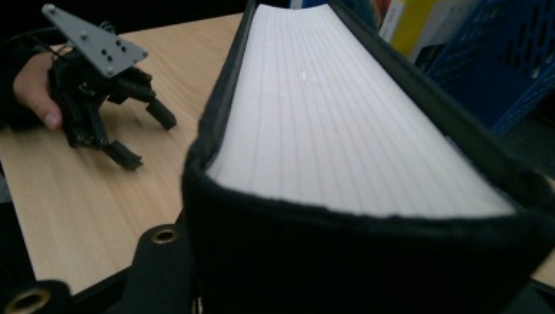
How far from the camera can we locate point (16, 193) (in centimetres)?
30.6

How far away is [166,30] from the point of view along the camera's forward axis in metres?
0.573

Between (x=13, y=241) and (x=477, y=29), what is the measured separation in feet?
1.747

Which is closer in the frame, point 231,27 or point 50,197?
point 50,197

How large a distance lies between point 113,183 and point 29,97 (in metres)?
0.121

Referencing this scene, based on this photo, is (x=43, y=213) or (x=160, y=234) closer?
(x=160, y=234)

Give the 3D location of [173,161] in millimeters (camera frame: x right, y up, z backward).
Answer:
(-124, -6, -364)

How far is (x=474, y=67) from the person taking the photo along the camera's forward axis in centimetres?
39.5

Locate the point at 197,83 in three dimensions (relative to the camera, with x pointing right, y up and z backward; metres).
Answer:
(-0.123, 0.113, -0.475)

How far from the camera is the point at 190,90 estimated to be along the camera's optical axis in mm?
461

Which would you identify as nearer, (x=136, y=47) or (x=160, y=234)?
(x=160, y=234)

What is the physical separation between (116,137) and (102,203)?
9.7cm

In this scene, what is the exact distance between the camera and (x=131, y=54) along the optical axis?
0.304 metres

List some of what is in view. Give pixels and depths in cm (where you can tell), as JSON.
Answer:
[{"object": "wooden table", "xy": [100, 201], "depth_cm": 31.4}, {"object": "blue file rack", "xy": [522, 66], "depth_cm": 35.8}, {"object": "thick black-covered book", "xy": [364, 164]}]

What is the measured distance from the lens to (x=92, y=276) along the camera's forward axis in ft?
0.864

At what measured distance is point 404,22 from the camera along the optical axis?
11.10 inches

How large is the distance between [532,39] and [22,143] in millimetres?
585

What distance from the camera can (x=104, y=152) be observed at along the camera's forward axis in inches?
12.77
